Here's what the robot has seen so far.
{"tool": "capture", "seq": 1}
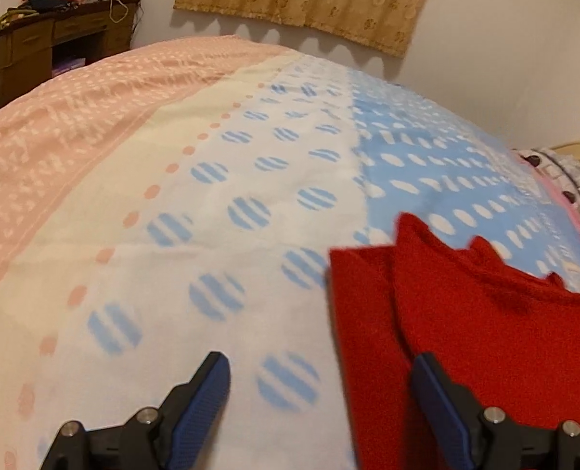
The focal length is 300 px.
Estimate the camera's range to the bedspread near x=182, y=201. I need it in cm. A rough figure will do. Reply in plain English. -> I'd say 19 cm.
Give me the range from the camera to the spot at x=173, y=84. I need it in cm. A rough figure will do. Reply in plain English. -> Roughly 34 cm.
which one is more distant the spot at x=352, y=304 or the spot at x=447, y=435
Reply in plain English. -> The farther one is the spot at x=352, y=304.
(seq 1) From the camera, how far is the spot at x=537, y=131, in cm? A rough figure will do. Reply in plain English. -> Around 128 cm.
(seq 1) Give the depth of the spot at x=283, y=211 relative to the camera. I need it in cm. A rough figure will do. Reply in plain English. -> 21 cm or so.
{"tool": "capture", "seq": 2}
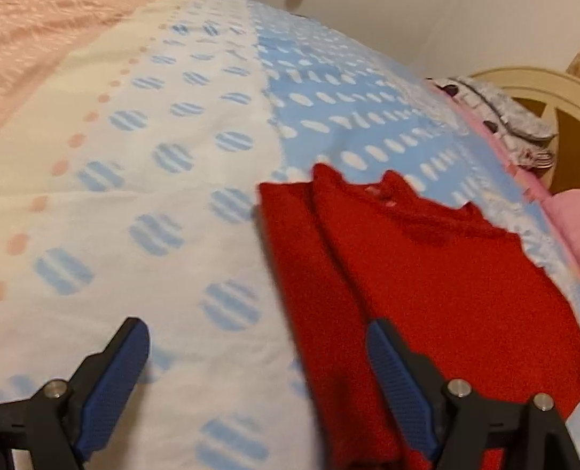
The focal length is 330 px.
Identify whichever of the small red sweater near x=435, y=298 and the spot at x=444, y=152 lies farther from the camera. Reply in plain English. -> The spot at x=444, y=152 lies farther out.
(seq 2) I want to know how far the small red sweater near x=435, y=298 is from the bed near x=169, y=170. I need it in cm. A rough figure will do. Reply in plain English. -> My estimate is 20 cm.
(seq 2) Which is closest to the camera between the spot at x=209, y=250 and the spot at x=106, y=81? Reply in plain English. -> The spot at x=209, y=250 is nearer.
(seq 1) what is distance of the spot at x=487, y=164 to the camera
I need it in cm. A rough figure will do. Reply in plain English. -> The camera is 52 cm from the spot at x=487, y=164.
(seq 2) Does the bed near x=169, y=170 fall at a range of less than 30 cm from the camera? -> yep
